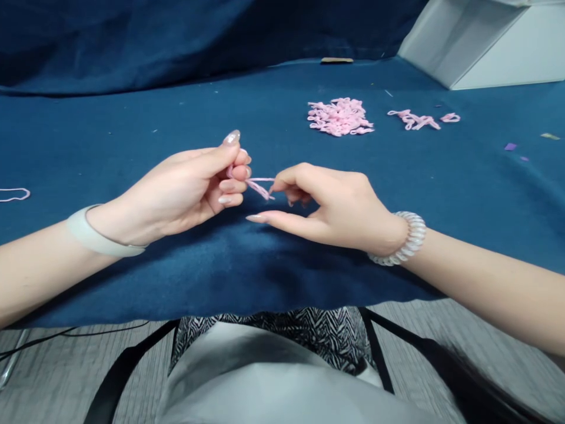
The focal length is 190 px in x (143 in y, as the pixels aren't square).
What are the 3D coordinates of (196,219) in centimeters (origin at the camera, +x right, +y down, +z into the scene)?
(-7.4, 0.8, 15.0)

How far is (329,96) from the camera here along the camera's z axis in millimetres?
400

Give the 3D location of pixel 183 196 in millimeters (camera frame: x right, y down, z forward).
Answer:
(-67, -14, 116)

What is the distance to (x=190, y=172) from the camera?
117 mm

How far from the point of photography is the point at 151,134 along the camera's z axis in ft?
0.988

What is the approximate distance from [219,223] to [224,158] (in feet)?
0.388

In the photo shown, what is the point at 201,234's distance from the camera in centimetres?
20.9

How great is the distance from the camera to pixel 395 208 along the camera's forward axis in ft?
0.873

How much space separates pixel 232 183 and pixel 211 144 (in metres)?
0.224

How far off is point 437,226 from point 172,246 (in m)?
0.317

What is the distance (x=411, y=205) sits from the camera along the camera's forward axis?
0.888 ft

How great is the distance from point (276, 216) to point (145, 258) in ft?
0.538

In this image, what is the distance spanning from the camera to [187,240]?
20.2 cm

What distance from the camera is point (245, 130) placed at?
1.075ft

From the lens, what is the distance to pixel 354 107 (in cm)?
36.7

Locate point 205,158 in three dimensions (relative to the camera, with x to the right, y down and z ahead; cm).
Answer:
(-5.4, -5.0, 12.4)

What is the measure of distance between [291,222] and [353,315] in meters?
0.385
